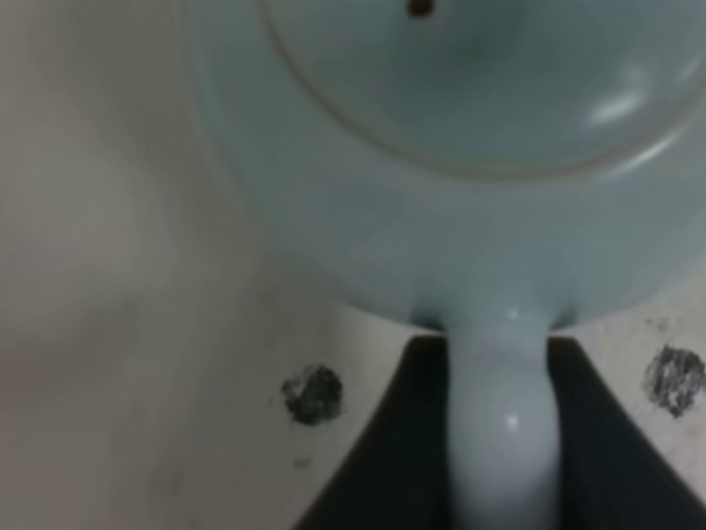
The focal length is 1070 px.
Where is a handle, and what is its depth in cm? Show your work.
Location: (500, 446)
Opposite edges: (447, 425), (558, 425)
Apparent span = 558 - 447 = 111 px
True span: about 1.0 cm
Depth = focal length * true span / apparent span = 1070 * 1.0 / 111 = 9.6 cm
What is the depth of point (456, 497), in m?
0.09
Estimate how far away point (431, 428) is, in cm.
9.7
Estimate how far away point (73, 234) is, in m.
0.18
